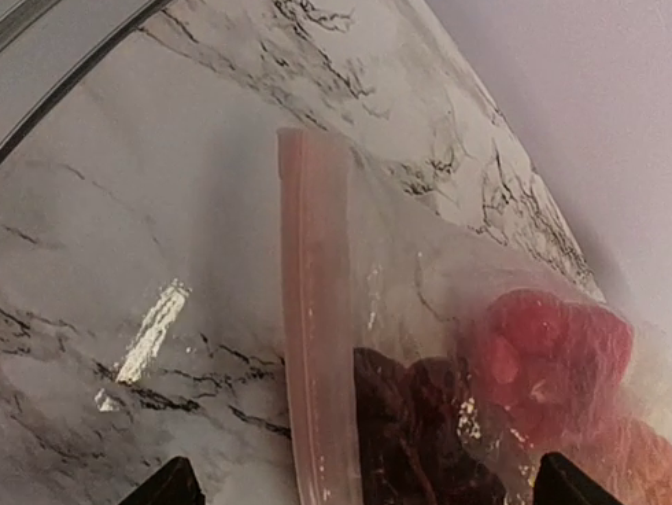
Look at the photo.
Give the depth of the spot at pixel 96,498 relative to the camera. Answer in metres. Digits only.
0.10
Give the depth of the spot at pixel 381,334 relative to the camera. Answer in metres. Digits only.
0.17
Give the depth of the metal rail at pixel 39,29 relative to the camera. Answer in metres. Digits only.
0.11
Give the depth of the spot at pixel 136,280 relative to the camera. Answer in metres. Digits only.
0.11
Give the depth of the spot at pixel 285,271 relative to the camera. Answer in metres. Digits only.
0.11
Give the depth of the spot at pixel 350,437 relative to the camera. Answer in metres. Digits only.
0.11
